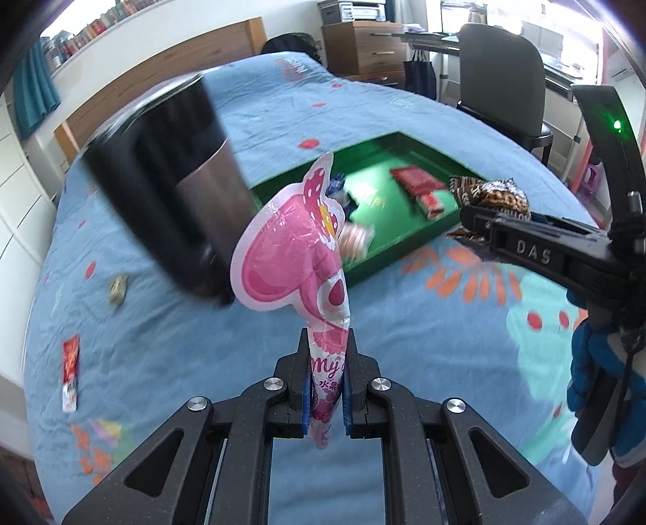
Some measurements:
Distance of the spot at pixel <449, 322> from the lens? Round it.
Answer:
Approximately 21 centimetres.
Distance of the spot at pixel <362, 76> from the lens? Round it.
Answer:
Approximately 128 centimetres.
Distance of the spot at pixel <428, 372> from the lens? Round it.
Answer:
Approximately 19 centimetres.
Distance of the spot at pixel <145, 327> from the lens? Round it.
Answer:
Approximately 26 centimetres.
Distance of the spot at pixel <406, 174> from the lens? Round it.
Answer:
Approximately 34 centimetres.
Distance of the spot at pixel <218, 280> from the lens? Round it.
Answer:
Approximately 26 centimetres.
